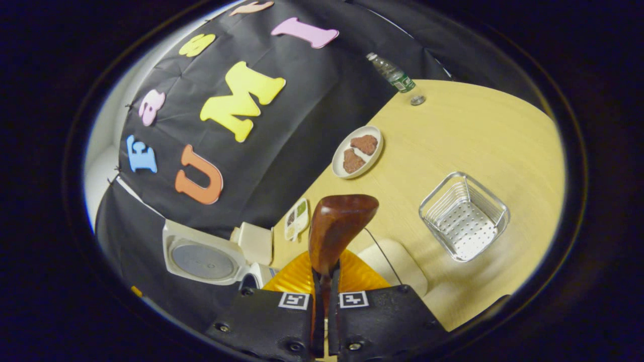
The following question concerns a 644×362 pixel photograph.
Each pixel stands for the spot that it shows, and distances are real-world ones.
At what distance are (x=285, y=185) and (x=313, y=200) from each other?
0.238 m

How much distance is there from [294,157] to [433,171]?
1.866ft

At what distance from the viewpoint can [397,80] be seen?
307 mm

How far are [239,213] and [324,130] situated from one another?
0.673 m

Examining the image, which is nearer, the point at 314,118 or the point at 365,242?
the point at 365,242

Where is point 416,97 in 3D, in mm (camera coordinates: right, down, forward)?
(265, -279, 336)

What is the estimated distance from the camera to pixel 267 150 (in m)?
0.673

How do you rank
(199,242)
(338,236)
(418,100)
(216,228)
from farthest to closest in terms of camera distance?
(216,228) → (418,100) → (199,242) → (338,236)

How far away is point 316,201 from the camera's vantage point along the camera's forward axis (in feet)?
1.880

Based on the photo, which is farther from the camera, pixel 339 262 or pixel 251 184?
pixel 251 184

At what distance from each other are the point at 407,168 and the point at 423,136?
0.105 meters

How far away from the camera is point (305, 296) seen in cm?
6.1

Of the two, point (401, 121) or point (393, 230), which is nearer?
point (393, 230)

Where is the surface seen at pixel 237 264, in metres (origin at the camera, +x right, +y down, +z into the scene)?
(-0.237, 0.252, 0.348)

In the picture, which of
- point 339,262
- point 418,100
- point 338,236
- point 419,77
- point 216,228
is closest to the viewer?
point 338,236

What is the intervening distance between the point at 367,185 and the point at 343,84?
491mm

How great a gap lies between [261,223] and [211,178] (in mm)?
410

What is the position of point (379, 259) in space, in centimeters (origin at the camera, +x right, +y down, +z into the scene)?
(10.1, 15.4, 25.1)

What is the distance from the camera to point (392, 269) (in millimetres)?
218

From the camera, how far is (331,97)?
0.578m

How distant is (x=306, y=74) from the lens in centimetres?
51.1

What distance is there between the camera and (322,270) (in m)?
0.097

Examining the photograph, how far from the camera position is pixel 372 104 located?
1.992 ft
